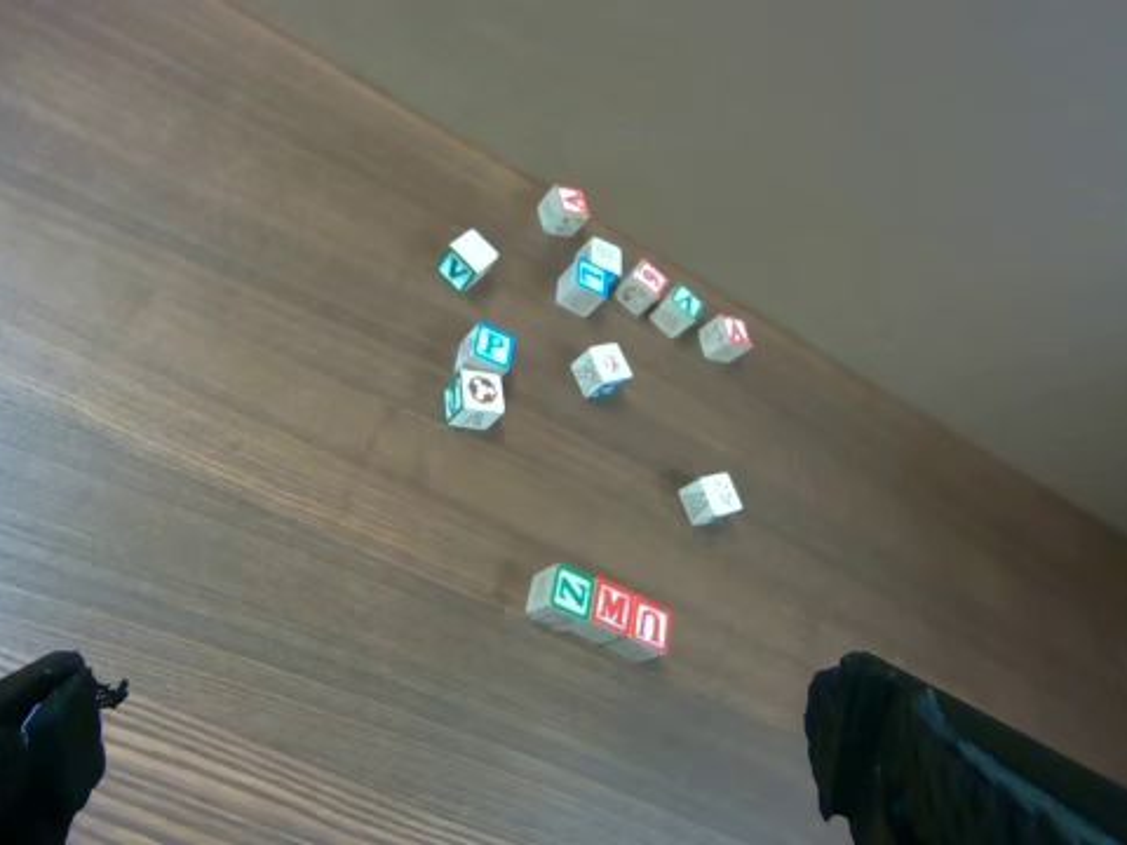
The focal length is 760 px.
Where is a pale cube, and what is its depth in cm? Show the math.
Location: (710, 496)
Opposite edges: (684, 509), (736, 488)
Apparent span = sqrt((736 - 684)^2 + (509 - 488)^2) = 56 px
True span ≈ 4.2 cm
Distance from the camera = focal length * true span / apparent span = 760 * 4.2 / 56 = 57.0 cm
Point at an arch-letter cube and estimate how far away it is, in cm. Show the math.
Location: (475, 388)
Opposite edges: (444, 399), (503, 399)
Apparent span = 503 - 444 = 59 px
True span ≈ 4.0 cm
Distance from the camera = focal length * true span / apparent span = 760 * 4.0 / 59 = 51.5 cm
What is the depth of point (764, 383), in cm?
69.9
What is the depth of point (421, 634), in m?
0.45
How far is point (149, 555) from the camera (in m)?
0.40
